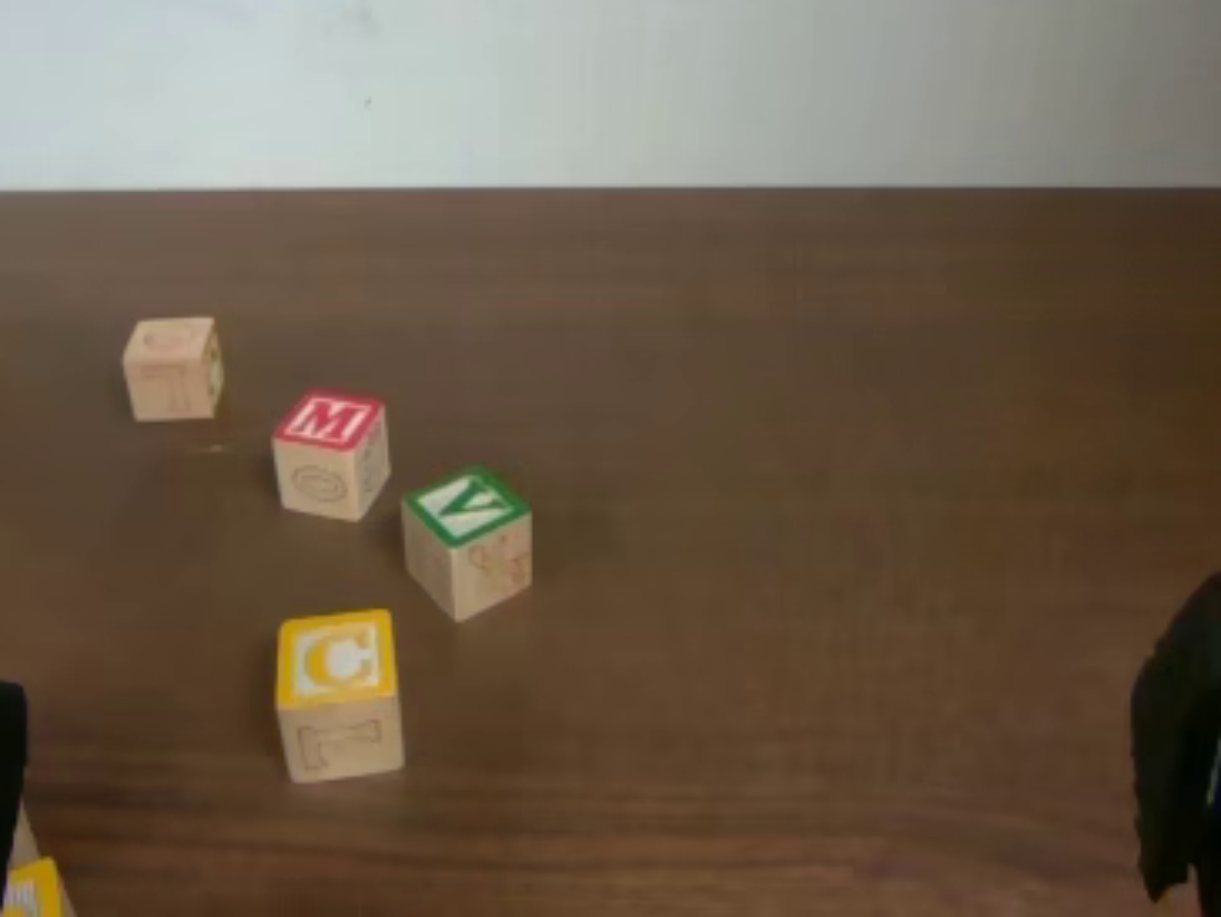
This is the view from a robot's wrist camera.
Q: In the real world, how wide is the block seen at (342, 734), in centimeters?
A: Roughly 3.0 cm
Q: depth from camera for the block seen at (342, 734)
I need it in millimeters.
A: Roughly 281 mm
